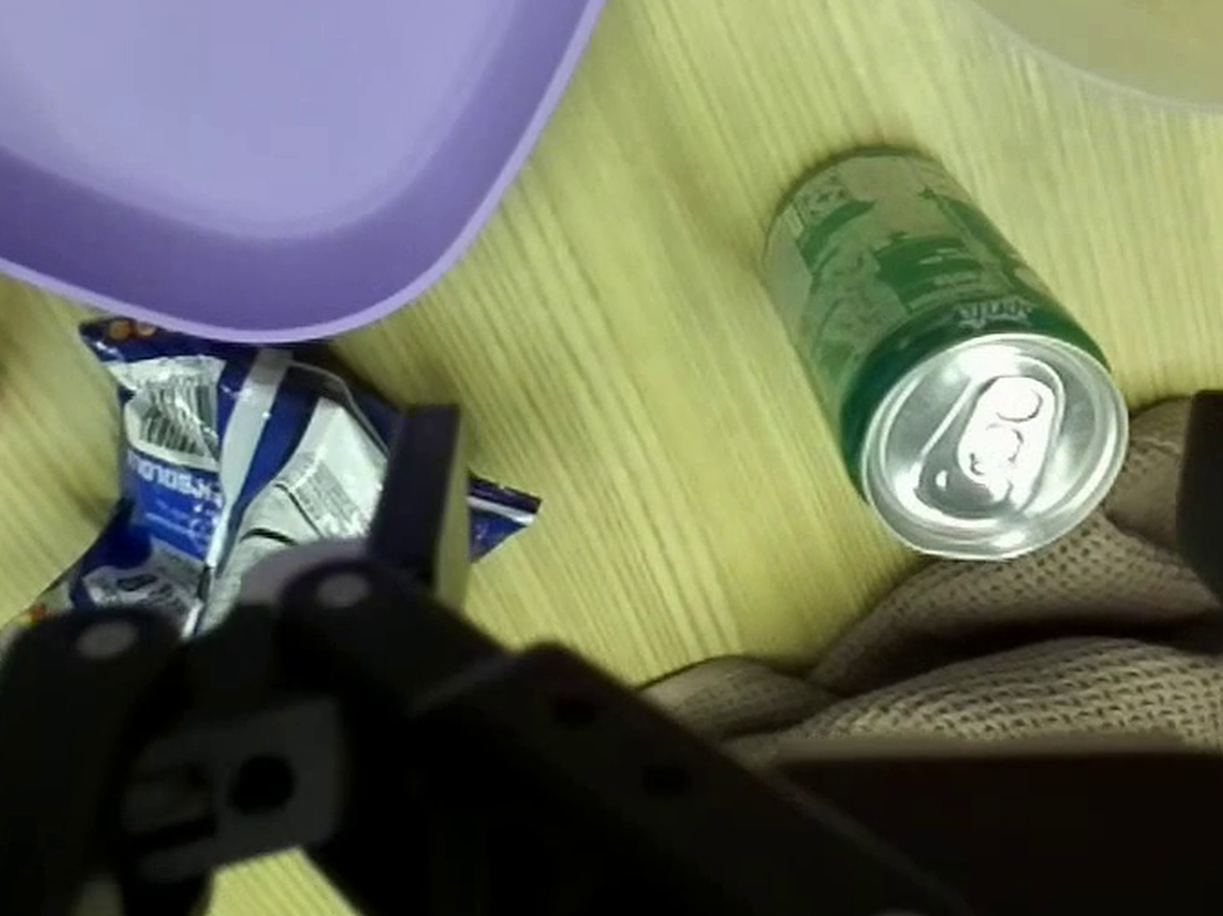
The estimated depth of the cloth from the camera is 36.4 cm.
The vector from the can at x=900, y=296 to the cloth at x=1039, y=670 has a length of 14.7 cm.
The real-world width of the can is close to 5.4 cm.
